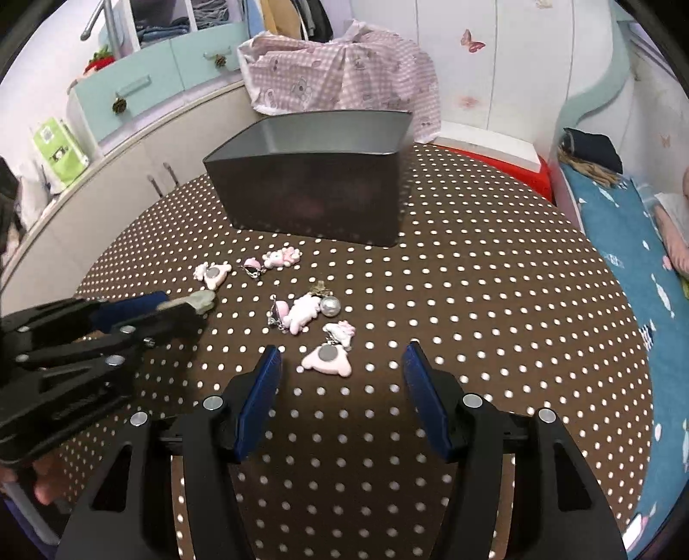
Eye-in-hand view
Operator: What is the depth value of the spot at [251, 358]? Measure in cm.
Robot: 14 cm
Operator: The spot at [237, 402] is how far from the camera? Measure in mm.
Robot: 77 mm
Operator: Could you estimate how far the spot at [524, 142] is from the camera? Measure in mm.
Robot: 988 mm
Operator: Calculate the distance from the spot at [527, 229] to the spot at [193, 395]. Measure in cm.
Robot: 27 cm
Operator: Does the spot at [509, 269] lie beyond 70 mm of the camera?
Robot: Yes
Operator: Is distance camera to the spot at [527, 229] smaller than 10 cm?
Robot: No
